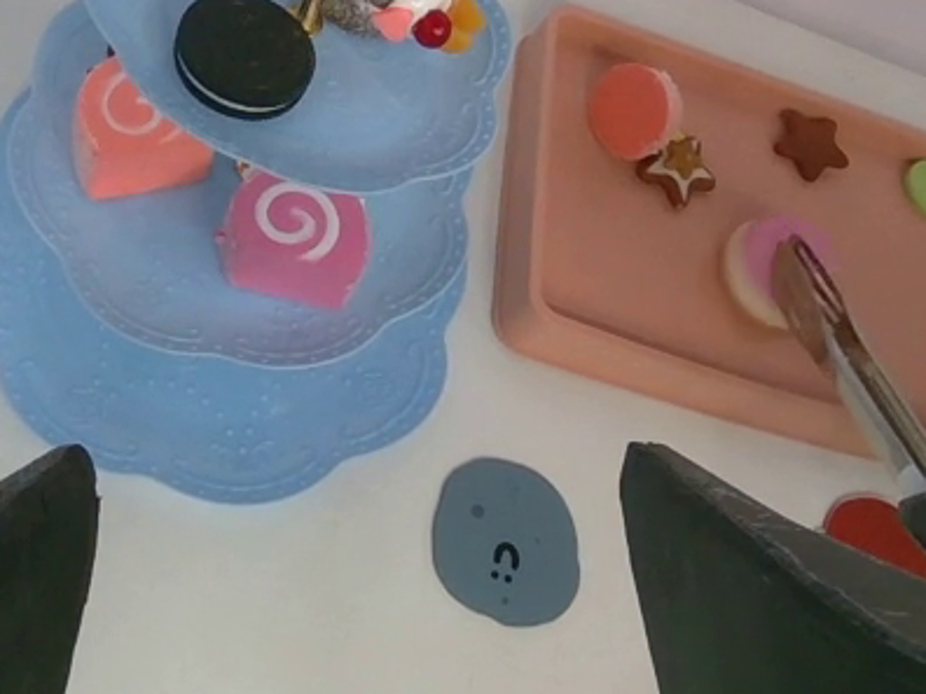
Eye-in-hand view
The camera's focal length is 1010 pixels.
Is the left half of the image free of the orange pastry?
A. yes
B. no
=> A
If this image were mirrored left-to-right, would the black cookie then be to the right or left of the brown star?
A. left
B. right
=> B
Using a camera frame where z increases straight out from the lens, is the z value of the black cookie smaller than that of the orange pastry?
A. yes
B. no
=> A
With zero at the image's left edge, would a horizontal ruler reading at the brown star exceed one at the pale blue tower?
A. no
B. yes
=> B
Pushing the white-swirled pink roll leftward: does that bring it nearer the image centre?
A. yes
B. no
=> B
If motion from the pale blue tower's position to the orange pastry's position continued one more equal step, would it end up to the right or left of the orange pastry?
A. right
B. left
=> A
